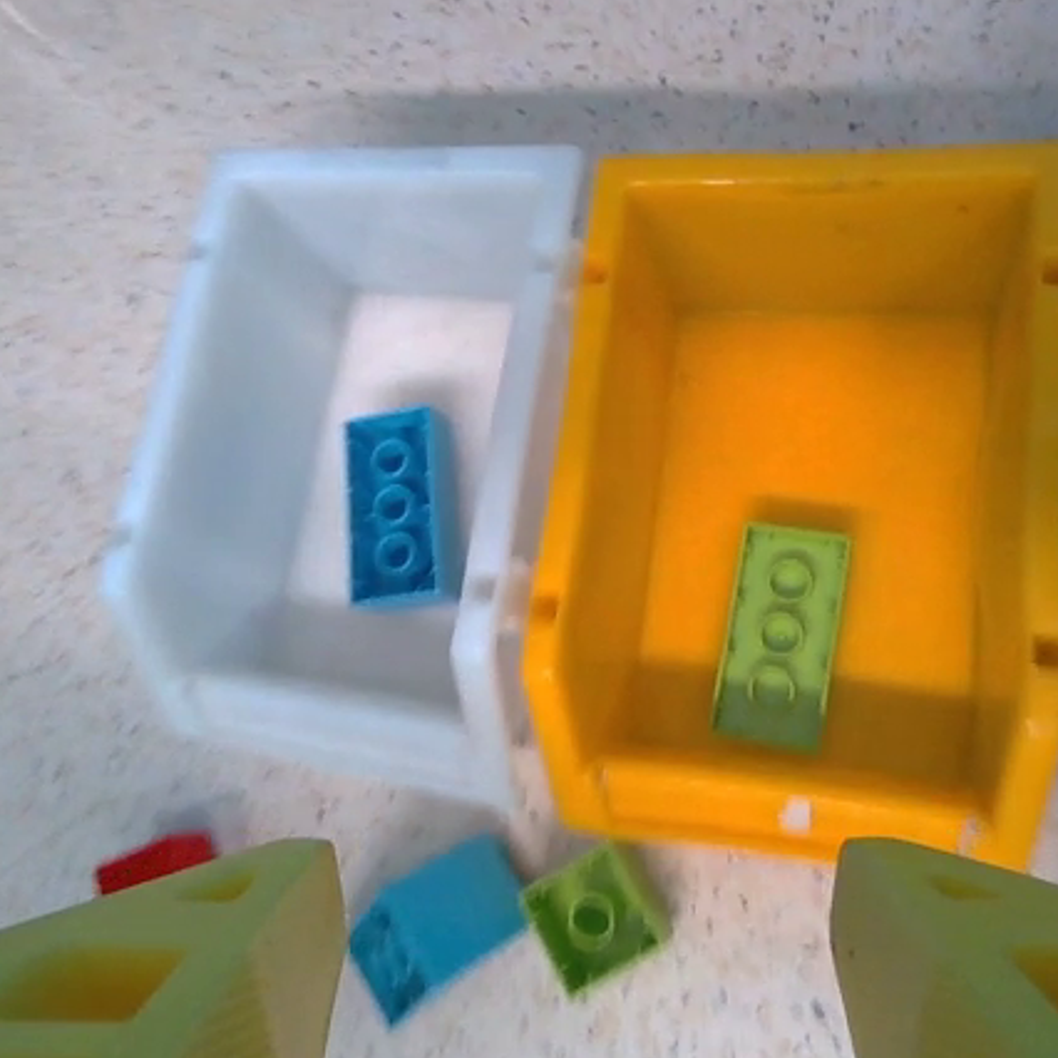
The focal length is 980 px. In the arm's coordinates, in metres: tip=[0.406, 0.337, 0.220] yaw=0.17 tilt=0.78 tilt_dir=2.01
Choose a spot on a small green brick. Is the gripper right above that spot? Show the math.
Small green brick: pixel (771, 701)
Where the gripper would land: (755, 839)
Error right in the picture ≈ 0.004 m
Error up in the picture ≈ 0.038 m
Picture right, in the arm's axes = (cos(yaw), sin(yaw)) = (cos(0.17), sin(0.17)) = (0.986, 0.169)
Picture up, in the arm's axes = (-sin(yaw), cos(yaw)) = (-0.169, 0.986)
Move = error right × picture right + error up × picture up = 0.004 × (0.986, 0.169) + 0.038 × (-0.169, 0.986) = (-0.002, 0.038) m
Target = tip + move = (0.406, 0.337) + (-0.002, 0.038) = (0.404, 0.375) m
Length of the move = √((-0.002)² + 0.038²) = 0.038 m
Lined up (within 0.02 m)? 0.038 ≥ 0.02, so no
